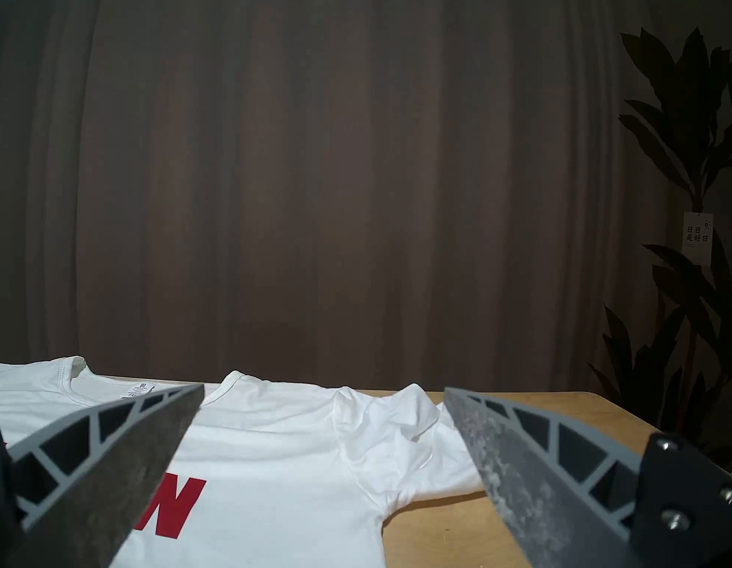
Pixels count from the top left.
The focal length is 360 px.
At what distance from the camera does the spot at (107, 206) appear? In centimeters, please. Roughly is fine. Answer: Around 90 cm
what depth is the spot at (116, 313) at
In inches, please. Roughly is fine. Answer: Around 37 in
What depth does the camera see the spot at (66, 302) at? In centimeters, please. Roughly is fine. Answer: Around 89 cm
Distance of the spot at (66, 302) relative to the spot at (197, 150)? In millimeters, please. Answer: Around 584 mm
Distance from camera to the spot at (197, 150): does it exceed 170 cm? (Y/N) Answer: N
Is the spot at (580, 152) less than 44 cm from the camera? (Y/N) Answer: N
